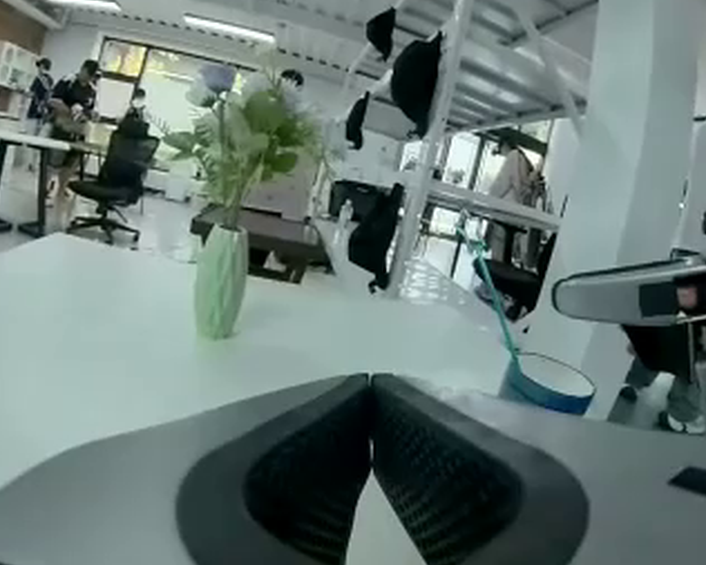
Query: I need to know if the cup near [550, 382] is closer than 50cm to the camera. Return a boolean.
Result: true
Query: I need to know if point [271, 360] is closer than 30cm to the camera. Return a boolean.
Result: false
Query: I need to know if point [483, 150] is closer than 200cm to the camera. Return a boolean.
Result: false
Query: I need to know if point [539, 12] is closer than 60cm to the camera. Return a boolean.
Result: false
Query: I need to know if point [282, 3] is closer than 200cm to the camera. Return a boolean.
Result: false
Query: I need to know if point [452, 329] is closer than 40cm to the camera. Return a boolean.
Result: false
